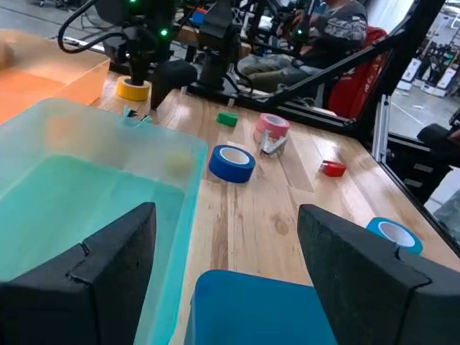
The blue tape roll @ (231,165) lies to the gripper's right.
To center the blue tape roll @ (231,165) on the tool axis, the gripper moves 0.03 meters right and 0.08 meters down.
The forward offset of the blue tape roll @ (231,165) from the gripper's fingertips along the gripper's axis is 0.29 meters.
